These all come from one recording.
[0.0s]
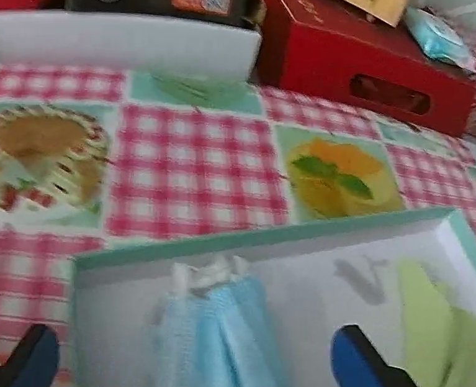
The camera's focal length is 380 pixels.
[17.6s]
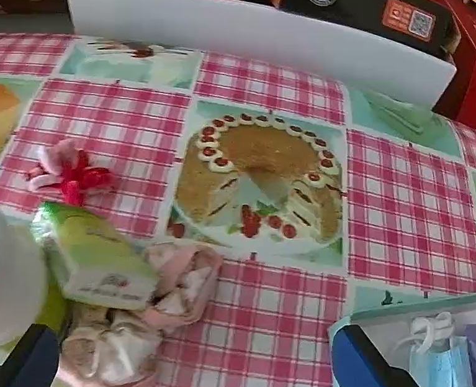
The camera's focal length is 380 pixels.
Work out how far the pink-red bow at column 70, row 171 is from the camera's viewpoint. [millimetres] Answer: 221 millimetres
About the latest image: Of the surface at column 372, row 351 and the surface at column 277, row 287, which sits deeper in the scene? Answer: the surface at column 277, row 287
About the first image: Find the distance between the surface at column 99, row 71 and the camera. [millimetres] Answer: 313 millimetres
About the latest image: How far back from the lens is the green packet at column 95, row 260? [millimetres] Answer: 153 millimetres
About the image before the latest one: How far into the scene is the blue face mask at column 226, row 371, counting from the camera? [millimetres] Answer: 160 millimetres
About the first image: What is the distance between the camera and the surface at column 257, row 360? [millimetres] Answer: 164 millimetres
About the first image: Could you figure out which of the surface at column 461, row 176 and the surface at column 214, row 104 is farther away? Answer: the surface at column 461, row 176
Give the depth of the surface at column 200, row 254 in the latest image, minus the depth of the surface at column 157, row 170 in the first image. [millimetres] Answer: -53 millimetres
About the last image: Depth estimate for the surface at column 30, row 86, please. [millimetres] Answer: 276 millimetres
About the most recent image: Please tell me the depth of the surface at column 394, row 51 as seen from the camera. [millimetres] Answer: 339 millimetres
